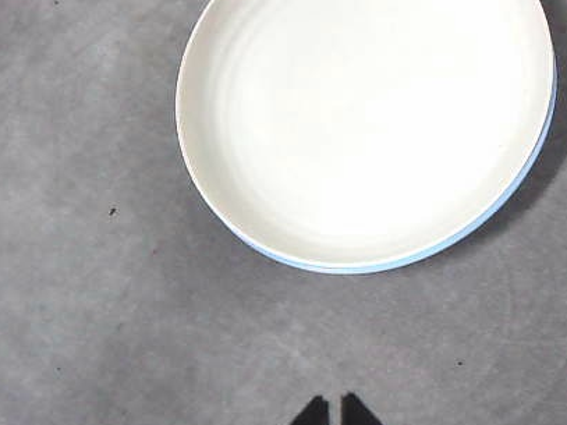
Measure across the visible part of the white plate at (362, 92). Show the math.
Actual span ≈ 20.7 cm
Edge pixels: (176, 103), (553, 103)
Span in the image = 553 - 176 = 377 px
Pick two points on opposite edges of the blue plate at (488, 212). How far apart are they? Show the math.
Actual span ≈ 20.7 cm
Edge pixels: (174, 103), (553, 103)
Span in the image = 553 - 174 = 379 px
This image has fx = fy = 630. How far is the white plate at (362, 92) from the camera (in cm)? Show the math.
Depth = focal length * actual span / span in the image = 630 * 20.7 / 377 = 34.6 cm
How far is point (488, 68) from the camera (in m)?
0.336
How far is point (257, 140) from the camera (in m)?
0.368
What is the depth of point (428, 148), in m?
0.336
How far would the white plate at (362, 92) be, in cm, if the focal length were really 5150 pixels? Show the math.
Depth = focal length * actual span / span in the image = 5150 * 20.7 / 377 = 282.8 cm
